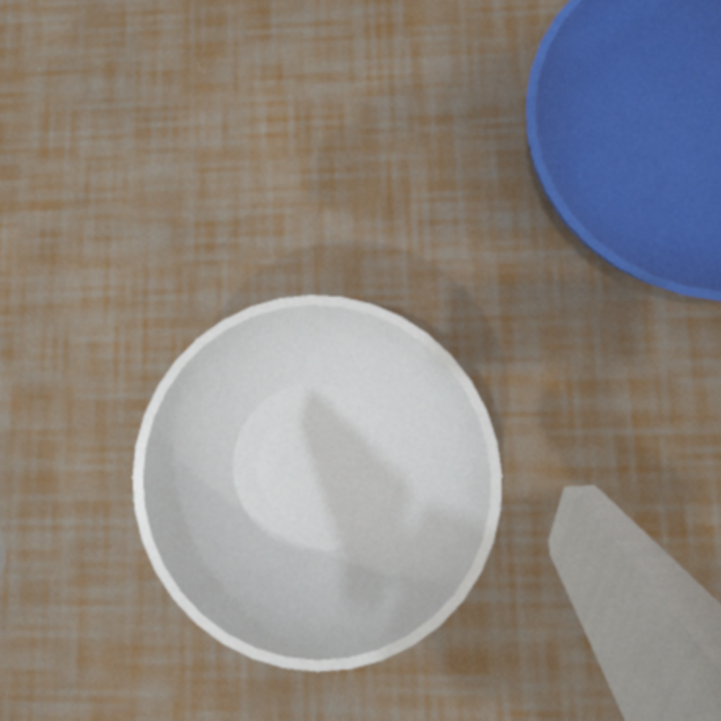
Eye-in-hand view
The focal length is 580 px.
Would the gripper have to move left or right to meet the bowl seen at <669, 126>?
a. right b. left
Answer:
a
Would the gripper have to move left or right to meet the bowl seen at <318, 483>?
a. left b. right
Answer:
b
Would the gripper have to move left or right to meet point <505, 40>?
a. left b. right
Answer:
b
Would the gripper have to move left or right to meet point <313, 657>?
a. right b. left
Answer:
a
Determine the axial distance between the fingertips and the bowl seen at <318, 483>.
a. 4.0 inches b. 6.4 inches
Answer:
a
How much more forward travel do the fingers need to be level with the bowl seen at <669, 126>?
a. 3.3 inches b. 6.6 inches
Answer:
b
